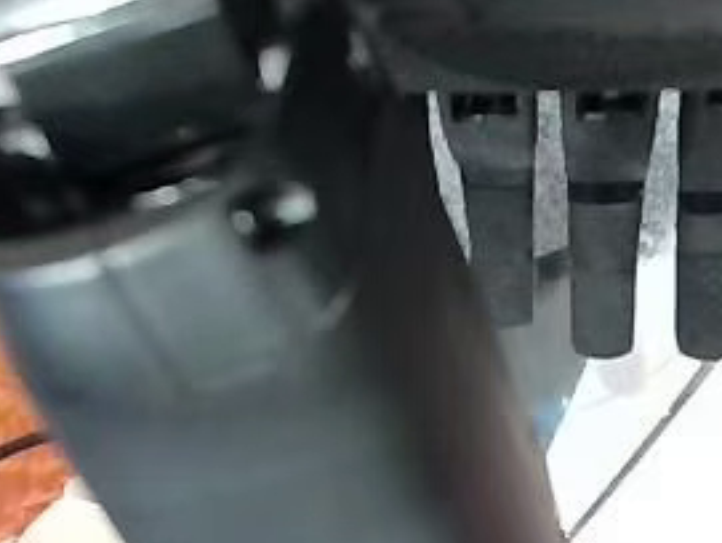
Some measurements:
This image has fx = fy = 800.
In this image, which is closer: the point at (579, 134) or the point at (446, 51)? Reply in plain English.

Going with the point at (446, 51).

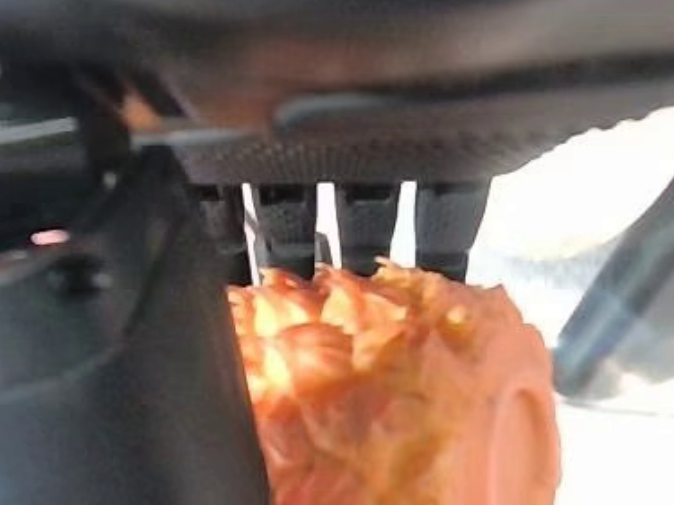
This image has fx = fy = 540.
In this image, which is closer: the point at (421, 381) or the point at (459, 87)? Reply in plain English.

Going with the point at (459, 87).

